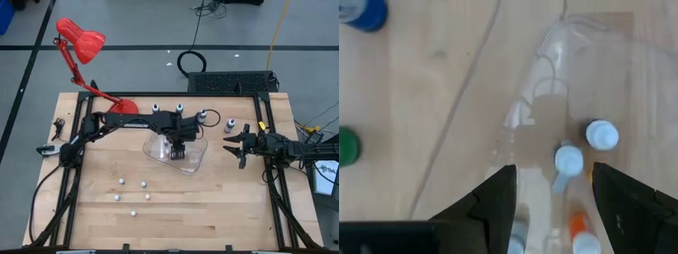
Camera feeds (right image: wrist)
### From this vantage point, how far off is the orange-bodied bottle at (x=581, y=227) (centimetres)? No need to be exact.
15

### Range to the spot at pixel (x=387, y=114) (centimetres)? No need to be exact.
19

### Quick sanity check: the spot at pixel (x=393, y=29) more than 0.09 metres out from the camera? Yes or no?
Yes.

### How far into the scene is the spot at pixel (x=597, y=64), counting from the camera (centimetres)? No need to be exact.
16

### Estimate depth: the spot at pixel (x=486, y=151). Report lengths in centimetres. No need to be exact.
18

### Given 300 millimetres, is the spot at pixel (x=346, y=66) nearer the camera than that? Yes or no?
Yes.

